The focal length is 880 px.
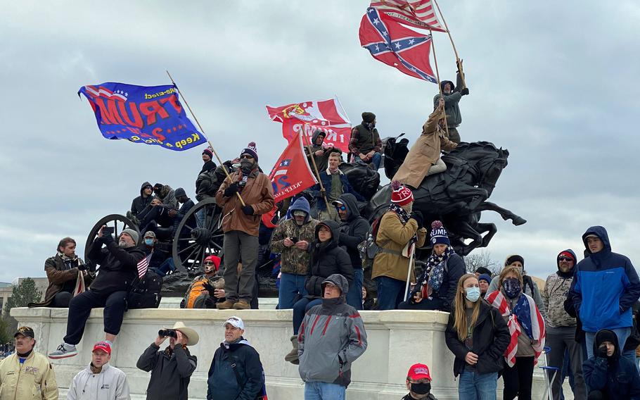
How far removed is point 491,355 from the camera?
8.28 meters

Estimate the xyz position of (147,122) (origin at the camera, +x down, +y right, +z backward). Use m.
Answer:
(-1.18, -2.65, -13.50)

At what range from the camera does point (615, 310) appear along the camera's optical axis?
346 inches

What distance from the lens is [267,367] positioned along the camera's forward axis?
33.6 feet

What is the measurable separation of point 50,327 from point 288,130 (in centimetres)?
872

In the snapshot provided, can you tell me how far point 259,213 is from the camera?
1112 cm

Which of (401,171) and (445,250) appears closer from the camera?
(445,250)

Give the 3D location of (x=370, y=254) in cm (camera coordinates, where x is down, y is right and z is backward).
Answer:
(67, 63, -1085)

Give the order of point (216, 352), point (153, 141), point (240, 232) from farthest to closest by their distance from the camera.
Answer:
1. point (153, 141)
2. point (240, 232)
3. point (216, 352)

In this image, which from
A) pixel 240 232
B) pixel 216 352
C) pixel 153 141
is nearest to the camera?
pixel 216 352

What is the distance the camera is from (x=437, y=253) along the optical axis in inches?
372

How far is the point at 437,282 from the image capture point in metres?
9.32

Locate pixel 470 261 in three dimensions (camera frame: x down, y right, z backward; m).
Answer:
(3.36, 8.20, -48.03)

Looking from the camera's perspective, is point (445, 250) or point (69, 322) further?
point (69, 322)

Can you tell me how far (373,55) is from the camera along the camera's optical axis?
15352 millimetres

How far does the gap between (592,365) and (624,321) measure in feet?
3.24

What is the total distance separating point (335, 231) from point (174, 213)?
8.01 metres

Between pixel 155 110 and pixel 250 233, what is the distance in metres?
3.31

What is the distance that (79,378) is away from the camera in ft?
28.2

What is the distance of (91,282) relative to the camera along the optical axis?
41.4ft

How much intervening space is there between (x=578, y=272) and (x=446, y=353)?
63.2 inches

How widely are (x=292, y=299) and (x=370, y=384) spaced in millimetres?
1674

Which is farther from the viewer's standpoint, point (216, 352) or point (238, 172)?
point (238, 172)
